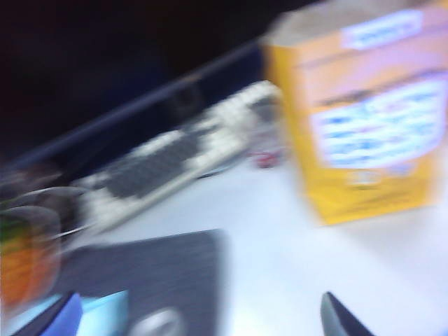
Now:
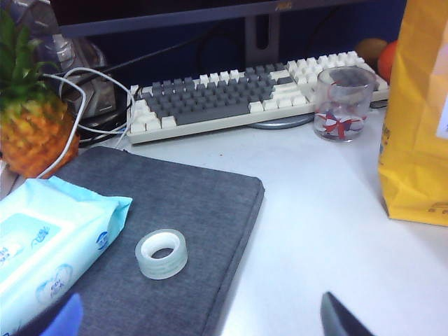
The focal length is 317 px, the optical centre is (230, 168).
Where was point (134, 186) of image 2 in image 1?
[123, 275]
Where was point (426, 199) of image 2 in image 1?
[343, 205]
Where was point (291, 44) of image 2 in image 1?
[209, 91]
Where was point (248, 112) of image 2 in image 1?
[197, 167]
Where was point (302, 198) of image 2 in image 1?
[260, 232]
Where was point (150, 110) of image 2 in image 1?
[114, 195]
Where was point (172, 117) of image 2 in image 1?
[135, 194]
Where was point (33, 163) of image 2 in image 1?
[29, 287]
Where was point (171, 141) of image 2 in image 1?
[138, 216]
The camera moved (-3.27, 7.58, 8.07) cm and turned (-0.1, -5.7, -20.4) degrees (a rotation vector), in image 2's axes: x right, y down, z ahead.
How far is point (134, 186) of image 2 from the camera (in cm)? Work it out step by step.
In image 1: (123, 275)
Lens distortion: small
Corrected for the turn = (123, 275) rotated by (0.1, 5.7, 20.4) degrees = (127, 234)
Parallax in y = 234 - 186 = 48 px
Pixels from centre = 234 - 168 = 66 px
Depth = (focal length * move down - pixels from centre * move ahead) / parallax = (317 * 7.58 - 66 * 8.07) / 48 = (2402.86 - 532.62) / 48 = 1870.24 / 48 = 39.0 cm
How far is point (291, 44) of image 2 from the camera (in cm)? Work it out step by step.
In image 1: (209, 91)
Lens distortion: small
Corrected for the turn = (209, 91) rotated by (0.1, 5.7, 20.4) degrees = (268, 93)
Parallax in y = 93 - 44 = 49 px
Pixels from centre = 93 - 168 = -75 px
Depth = (focal length * move down - pixels from centre * move ahead) / parallax = (317 * 7.58 - (-75) * 8.07) / 49 = (2402.86 - (-605.25)) / 49 = 3008.11 / 49 = 61.4 cm
